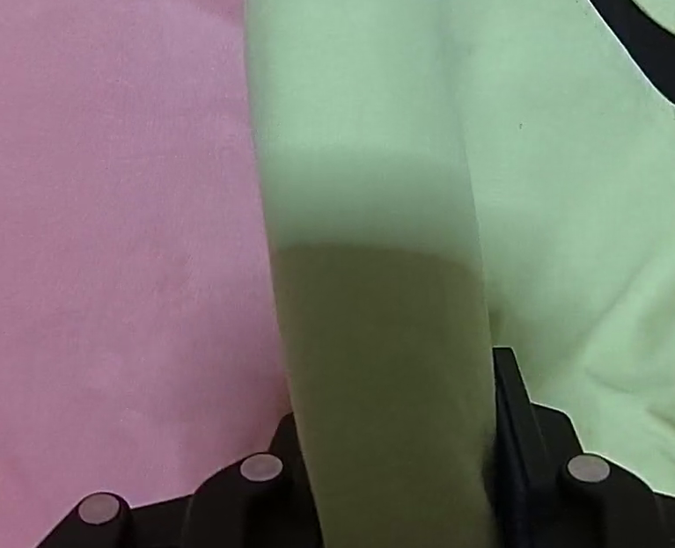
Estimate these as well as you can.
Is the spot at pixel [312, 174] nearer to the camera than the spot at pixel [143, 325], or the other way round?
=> The spot at pixel [312, 174]
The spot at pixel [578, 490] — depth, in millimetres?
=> 71 millimetres
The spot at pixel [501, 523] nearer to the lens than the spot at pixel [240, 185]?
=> Yes
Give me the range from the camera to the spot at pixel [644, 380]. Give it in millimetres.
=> 165 millimetres
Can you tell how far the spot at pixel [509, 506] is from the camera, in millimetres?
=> 78 millimetres
